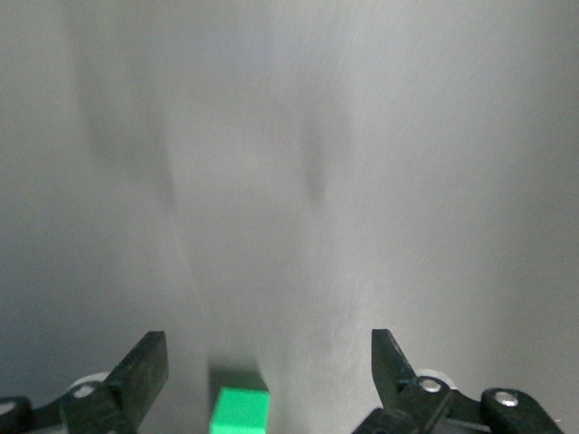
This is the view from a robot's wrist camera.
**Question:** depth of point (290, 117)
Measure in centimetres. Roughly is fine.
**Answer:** The z-distance from the camera to point (290, 117) is 21 centimetres.

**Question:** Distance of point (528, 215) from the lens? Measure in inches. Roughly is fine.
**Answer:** Point (528, 215) has a depth from the camera of 9 inches.

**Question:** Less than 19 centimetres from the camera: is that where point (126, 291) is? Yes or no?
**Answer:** No

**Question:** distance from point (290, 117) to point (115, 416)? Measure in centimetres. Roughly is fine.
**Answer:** distance from point (290, 117) to point (115, 416) is roughly 17 centimetres

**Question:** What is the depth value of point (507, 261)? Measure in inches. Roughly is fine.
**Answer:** The distance between the lens and point (507, 261) is 9 inches.

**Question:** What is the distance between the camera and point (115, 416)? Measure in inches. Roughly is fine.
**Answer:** Point (115, 416) appears at a camera distance of 3 inches.

